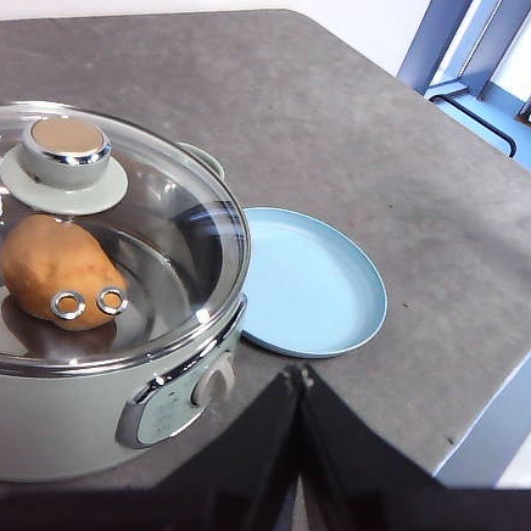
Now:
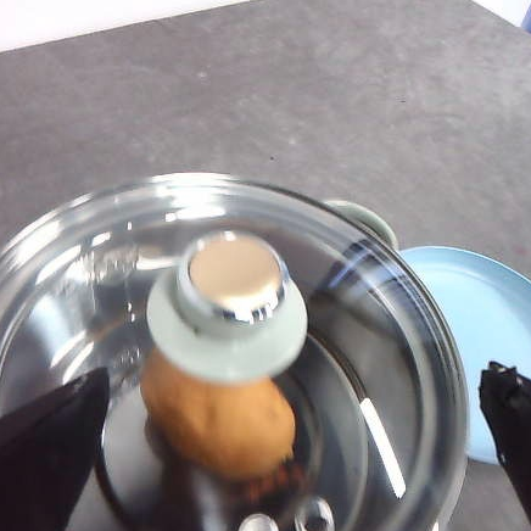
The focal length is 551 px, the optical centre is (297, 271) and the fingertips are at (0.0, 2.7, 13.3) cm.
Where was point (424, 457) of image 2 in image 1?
[213, 296]
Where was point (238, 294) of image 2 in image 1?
[69, 151]
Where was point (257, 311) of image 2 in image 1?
[81, 158]
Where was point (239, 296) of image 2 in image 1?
[69, 152]
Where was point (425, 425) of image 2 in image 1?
[219, 279]
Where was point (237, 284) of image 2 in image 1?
[70, 148]
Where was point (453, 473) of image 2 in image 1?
[230, 301]
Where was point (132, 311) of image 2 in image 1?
[2, 216]
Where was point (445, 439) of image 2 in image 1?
[232, 287]
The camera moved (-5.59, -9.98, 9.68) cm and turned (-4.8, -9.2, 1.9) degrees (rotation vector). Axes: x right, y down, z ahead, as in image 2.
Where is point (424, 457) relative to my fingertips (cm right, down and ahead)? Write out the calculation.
In image 1: (213, 296)
Lens distortion: small
Corrected for the turn = (213, 296) rotated by (4.8, 9.2, -1.9) degrees = (302, 251)
Disparity in y = 251 − 457 = -206 px
Pixels from centre = 251 − 271 = -20 px
Depth = (focal length × move down − pixels from centre × move ahead) / disparity = (551 × (-9.98) − (-20) × 9.68) / (-206) = (-5498.98 − (-193.6)) / (-206) = -5305.38 / (-206) = 25.8 cm
Right of the camera = (x − centre x) × depth / focal length = (424 − 297) × 25.8 / 551 = 5.9 cm
Down from the camera = (y − centre y) × depth / focal length = (457 − 271) × 25.8 / 551 = 8.7 cm
Offset = (right, down, depth) − fingertips = (5.9, 8.7, 25.8) − (0.0, 2.7, 13.3) = (5.9, 6.0, 12.5) cm
Would closing now pinch that exact spot? no
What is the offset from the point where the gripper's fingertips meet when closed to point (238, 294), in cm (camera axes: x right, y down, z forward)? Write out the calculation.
In image 1: (69, 151)
Lens distortion: small
Corrected for the turn = (69, 151) rotated by (4.8, 9.2, -1.9) degrees = (159, 115)
Disparity in y = 115 − 294 = -179 px
Pixels from centre = 115 − 271 = -156 px
Depth = (focal length × move down − pixels from centre × move ahead) / disparity = (551 × (-9.98) − (-156) × 9.68) / (-179) = (-5498.98 − (-1510.08)) / (-179) = -3988.9 / (-179) = 22.3 cm
Right of the camera = (x − centre x) × depth / focal length = (238 − 297) × 22.3 / 551 = -2.4 cm
Down from the camera = (y − centre y) × depth / focal length = (294 − 271) × 22.3 / 551 = 0.9 cm
Offset = (right, down, depth) − fingertips = (-2.4, 0.9, 22.3) − (0.0, 2.7, 13.3) = (-2.4, -1.8, 9.0) cm
Would closing now pinch that exact spot? no
